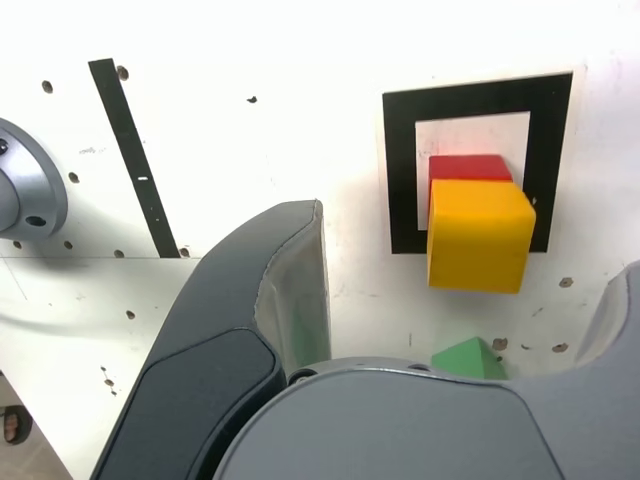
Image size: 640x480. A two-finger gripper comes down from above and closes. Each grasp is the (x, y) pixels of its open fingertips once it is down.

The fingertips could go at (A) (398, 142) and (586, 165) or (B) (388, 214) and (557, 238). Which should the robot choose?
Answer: B

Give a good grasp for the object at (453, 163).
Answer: [[407, 221], [539, 225]]

